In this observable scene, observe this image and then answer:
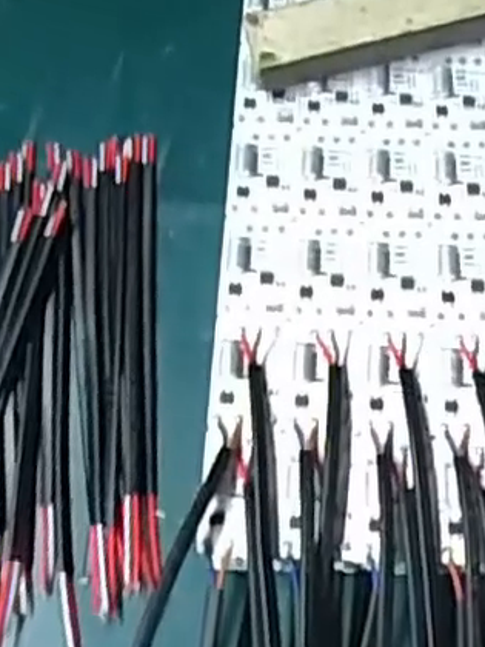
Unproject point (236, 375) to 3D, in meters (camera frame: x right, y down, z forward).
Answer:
(-0.002, 0.017, 0.332)

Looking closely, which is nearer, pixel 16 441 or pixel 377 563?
pixel 377 563

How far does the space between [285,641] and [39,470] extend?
10.6 centimetres

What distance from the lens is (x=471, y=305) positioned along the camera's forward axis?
0.34 m

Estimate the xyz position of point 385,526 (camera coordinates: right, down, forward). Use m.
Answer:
(0.047, 0.065, 0.312)

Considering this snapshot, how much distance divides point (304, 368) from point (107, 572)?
94 millimetres

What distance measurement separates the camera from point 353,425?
325mm

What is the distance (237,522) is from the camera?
1.038 feet

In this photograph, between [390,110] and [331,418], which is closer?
[331,418]

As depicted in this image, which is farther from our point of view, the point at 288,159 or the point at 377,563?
the point at 288,159

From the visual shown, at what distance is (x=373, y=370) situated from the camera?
33.0cm

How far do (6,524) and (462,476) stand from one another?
0.16m

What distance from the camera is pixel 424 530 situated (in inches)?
12.29

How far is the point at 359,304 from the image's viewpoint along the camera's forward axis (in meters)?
0.34

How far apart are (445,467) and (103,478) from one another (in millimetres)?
119

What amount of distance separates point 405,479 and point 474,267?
0.08 m

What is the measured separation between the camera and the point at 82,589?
335 mm

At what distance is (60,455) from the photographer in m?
0.35

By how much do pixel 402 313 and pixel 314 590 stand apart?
99 mm

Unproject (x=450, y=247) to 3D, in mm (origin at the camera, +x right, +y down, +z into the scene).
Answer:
(77, -28, 345)

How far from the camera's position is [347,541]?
0.31 metres
